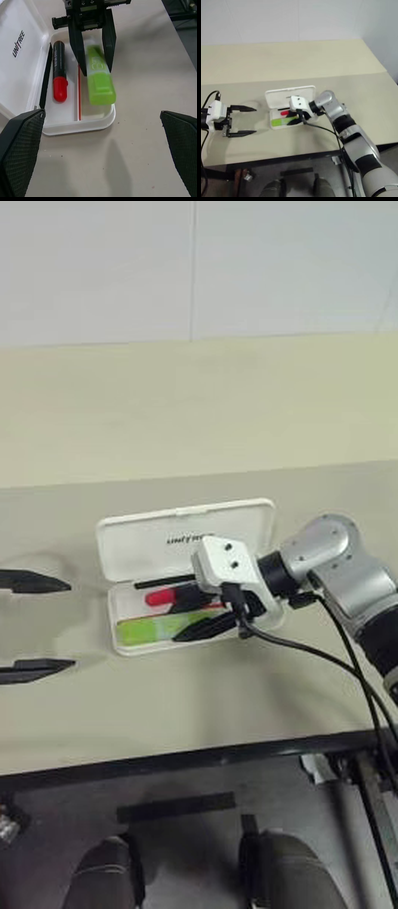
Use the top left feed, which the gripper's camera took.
Looking through the camera, the red marker at x=59, y=70 is about 22.8 cm away.
In reality, the lime-green highlighter at x=99, y=77 is 2.4 cm wide.
The lime-green highlighter at x=99, y=77 sits 17.7 cm from the camera.
